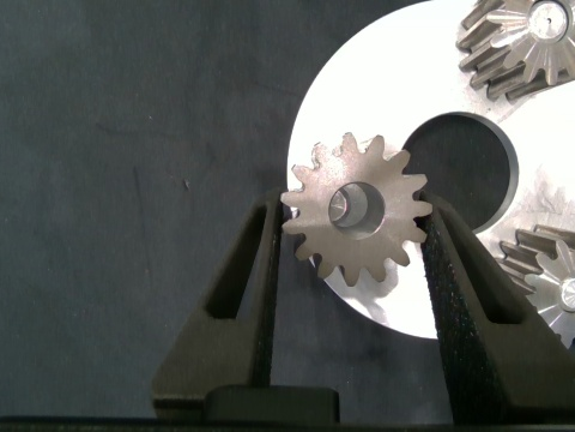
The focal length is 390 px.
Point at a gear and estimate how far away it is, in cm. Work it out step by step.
Location: (362, 233)
Opposite edges: (340, 266), (375, 137)
Size in pixels = sqrt((375 - 340)^2 + (266 - 137)^2) = 134 px
Real size ≈ 3.5 cm
Distance = focal length * real size / size in pixels = 390 * 3.5 / 134 = 10.2 cm
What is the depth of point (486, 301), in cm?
8.8
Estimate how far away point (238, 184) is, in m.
0.162
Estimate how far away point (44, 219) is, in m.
0.162
